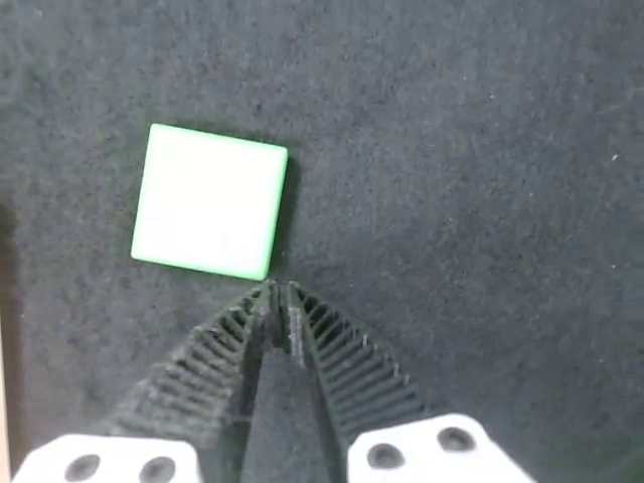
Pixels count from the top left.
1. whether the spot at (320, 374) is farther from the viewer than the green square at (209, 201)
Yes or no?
no
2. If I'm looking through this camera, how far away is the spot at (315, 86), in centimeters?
approx. 13 cm
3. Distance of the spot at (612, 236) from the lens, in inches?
approx. 5 in
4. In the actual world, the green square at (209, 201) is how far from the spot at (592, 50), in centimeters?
approx. 11 cm
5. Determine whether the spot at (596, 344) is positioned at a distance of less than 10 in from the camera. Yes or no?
yes
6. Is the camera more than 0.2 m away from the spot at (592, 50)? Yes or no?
no
